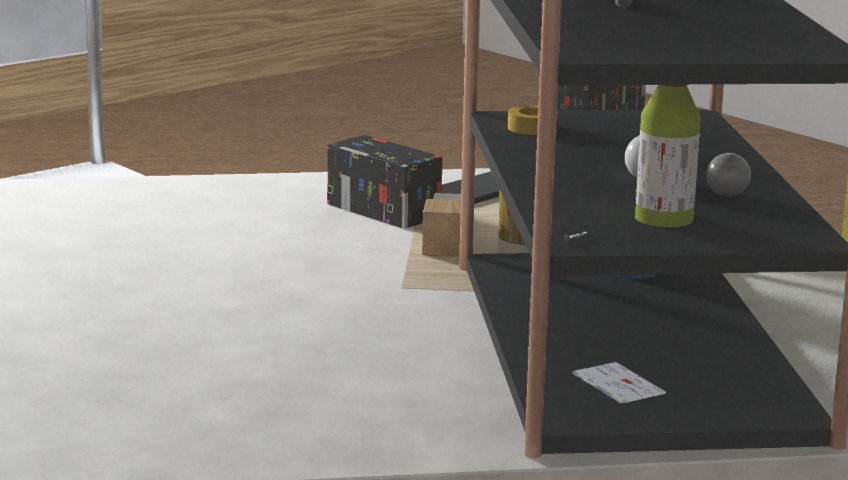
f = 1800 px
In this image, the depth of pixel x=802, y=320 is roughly 1.98 m.
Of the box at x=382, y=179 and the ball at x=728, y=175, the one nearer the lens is the ball.
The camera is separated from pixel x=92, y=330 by 1.91 m.
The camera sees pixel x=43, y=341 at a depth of 1.88 m.
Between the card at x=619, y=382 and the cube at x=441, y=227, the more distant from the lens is the cube.
